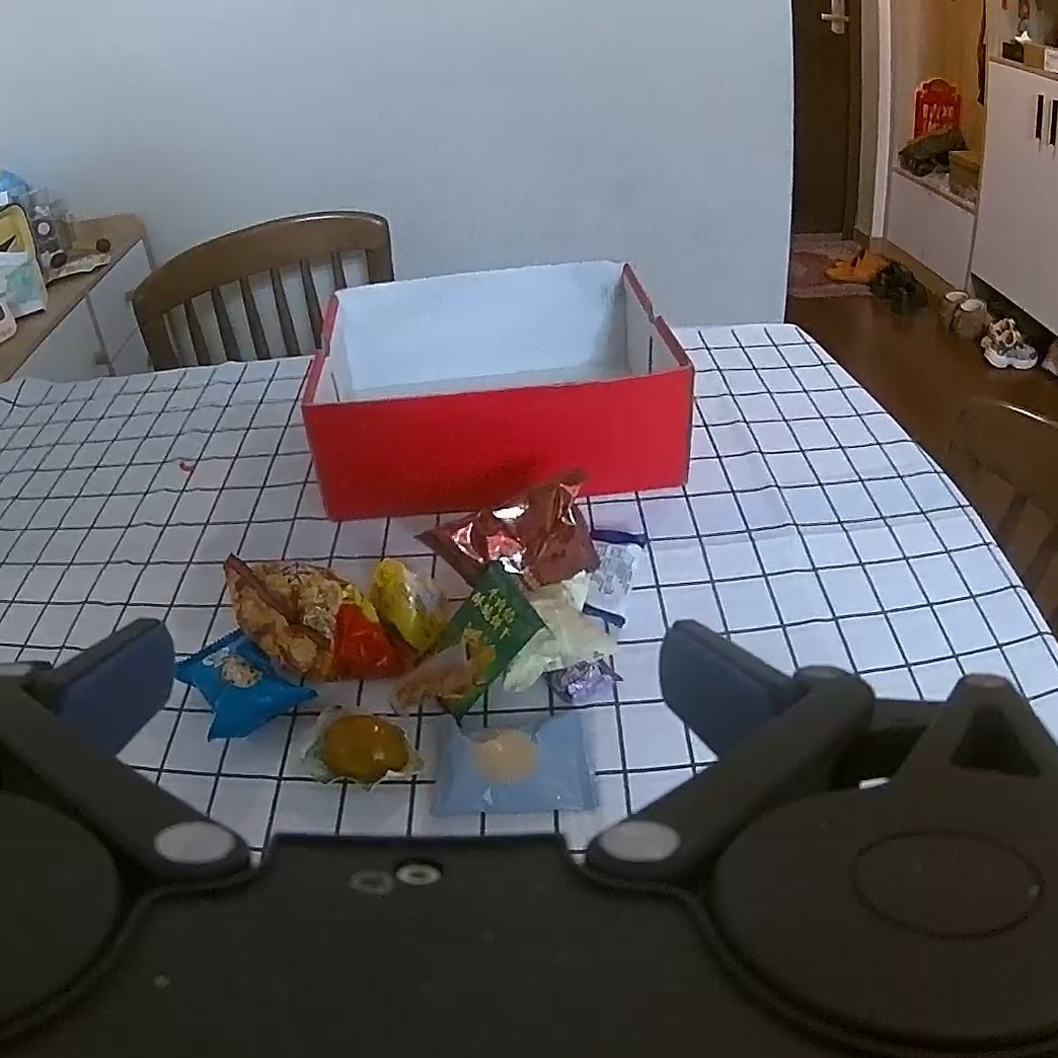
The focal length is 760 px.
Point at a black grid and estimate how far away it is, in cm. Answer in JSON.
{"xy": [17, 521], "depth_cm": 64.8}
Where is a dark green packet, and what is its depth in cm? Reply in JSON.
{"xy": [496, 621], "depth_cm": 41.1}
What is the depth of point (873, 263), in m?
2.581
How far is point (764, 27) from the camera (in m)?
1.155
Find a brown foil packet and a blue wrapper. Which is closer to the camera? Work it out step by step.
Brown foil packet: pixel (540, 539), depth ≈ 44.0 cm
Blue wrapper: pixel (507, 768), depth ≈ 39.0 cm
Compare the depths: 39.0 < 44.0
Answer: blue wrapper
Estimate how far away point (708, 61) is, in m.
1.204
